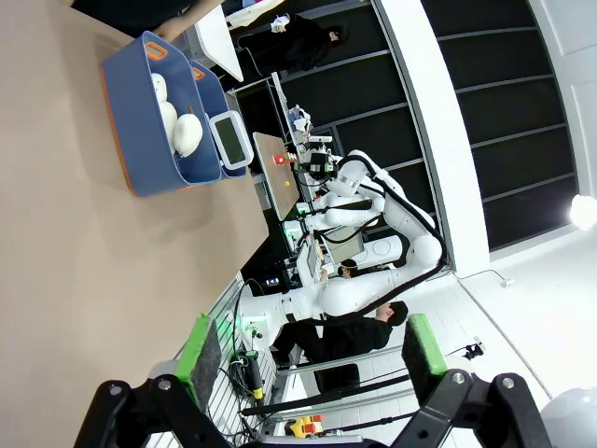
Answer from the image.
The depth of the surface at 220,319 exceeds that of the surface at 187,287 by 39.2 cm.
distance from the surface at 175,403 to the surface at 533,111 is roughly 511.9 cm
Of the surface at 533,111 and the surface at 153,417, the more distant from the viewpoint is the surface at 533,111.
